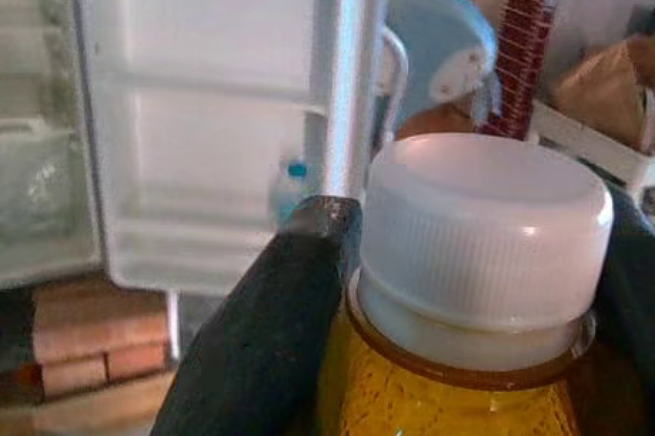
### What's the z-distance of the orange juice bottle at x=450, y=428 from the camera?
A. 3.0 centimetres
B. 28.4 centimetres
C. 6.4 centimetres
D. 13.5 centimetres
C

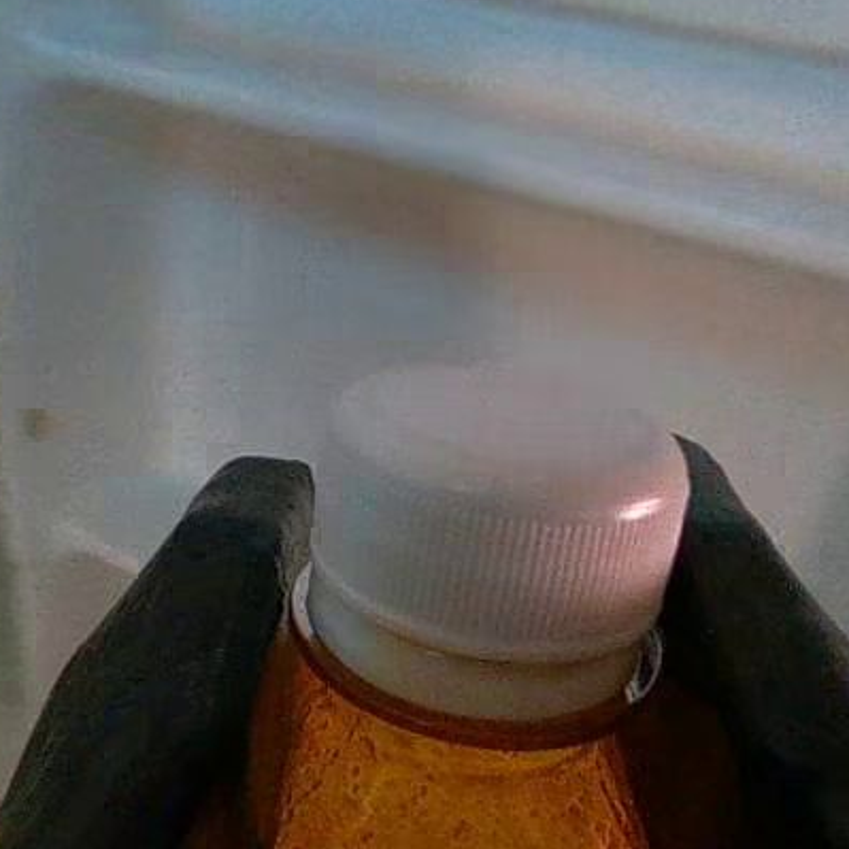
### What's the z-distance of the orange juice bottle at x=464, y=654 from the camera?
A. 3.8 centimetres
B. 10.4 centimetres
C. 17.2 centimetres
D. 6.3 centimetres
D

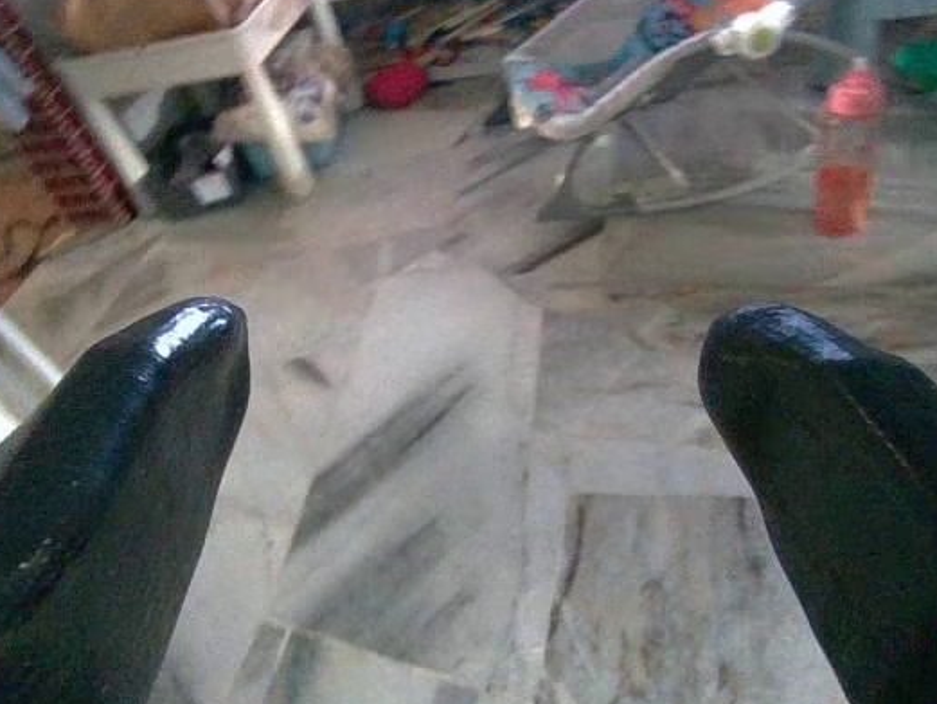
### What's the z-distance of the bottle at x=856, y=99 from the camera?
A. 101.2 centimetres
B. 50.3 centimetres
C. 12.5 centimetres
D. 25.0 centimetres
A

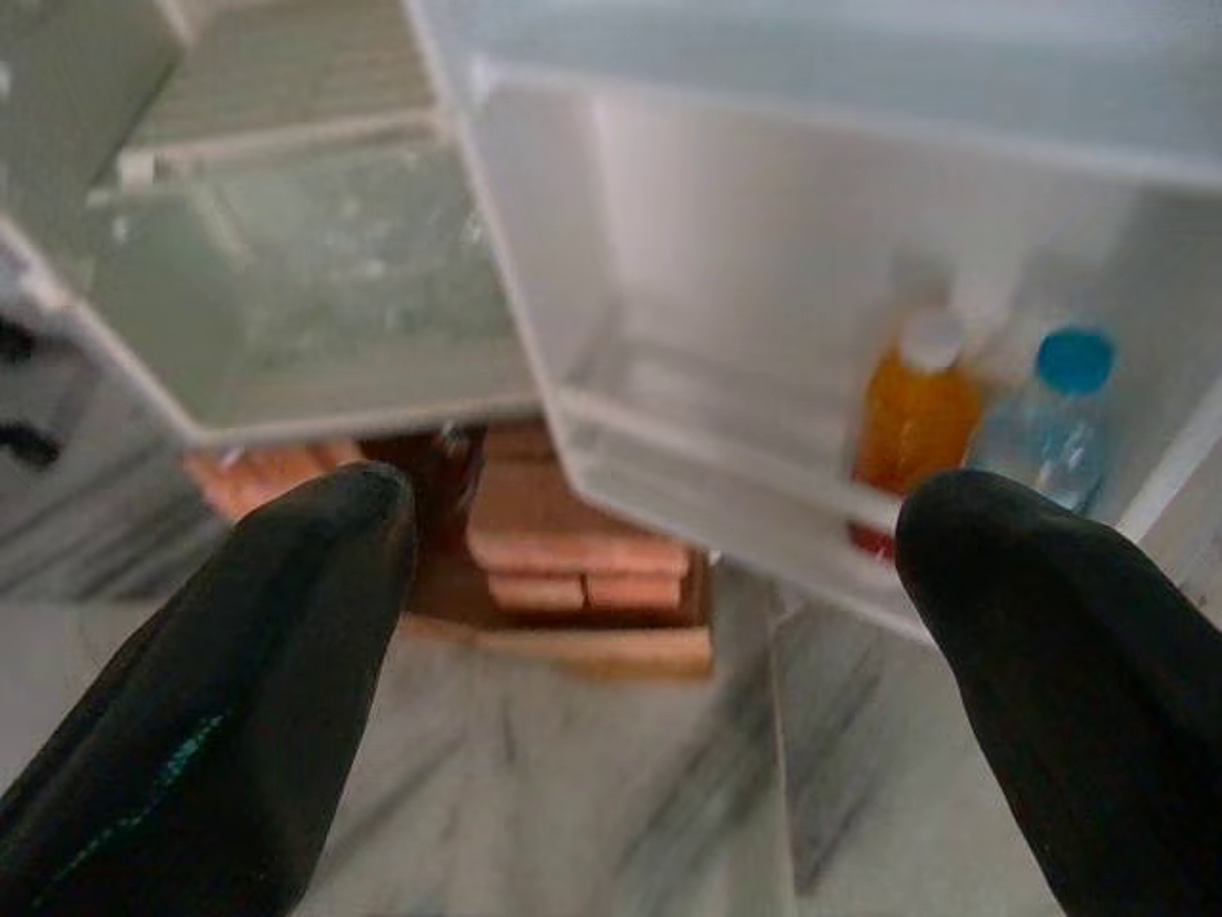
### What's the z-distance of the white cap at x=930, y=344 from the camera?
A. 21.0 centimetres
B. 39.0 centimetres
B

